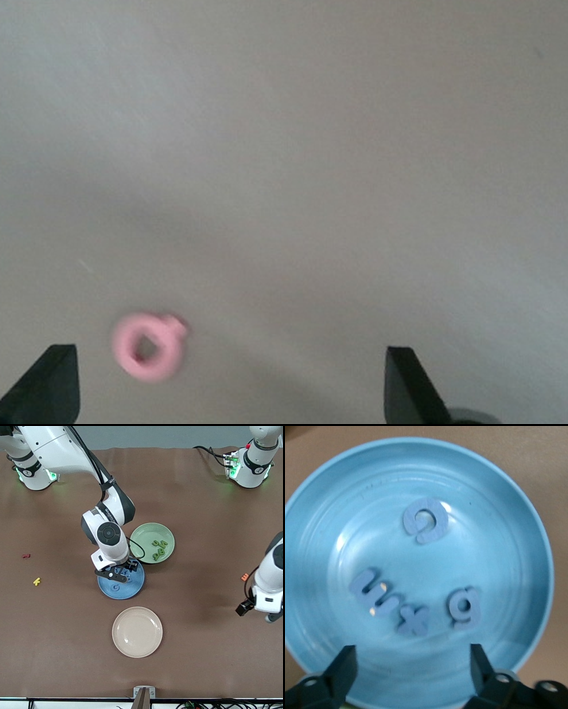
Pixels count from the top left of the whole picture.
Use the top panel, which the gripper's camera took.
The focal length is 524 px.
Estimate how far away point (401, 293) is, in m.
0.28
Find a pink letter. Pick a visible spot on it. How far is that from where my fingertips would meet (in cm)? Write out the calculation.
Where the fingertips would meet: pixel (230, 375), depth ≈ 16.4 cm
Pink letter: pixel (151, 345), depth ≈ 28.2 cm
Forward = object depth − fingertip depth = 28.2 − 16.4 = 11.8 cm
Right of the fingertips ≈ -5.1 cm
Down from the fingertips ≈ 2.8 cm
Total distance = √(forward² + right² + down²) = √(11.8² + (-5.1)² + 2.8²) = 13.2 cm
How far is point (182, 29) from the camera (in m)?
0.29
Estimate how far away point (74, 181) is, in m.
0.29
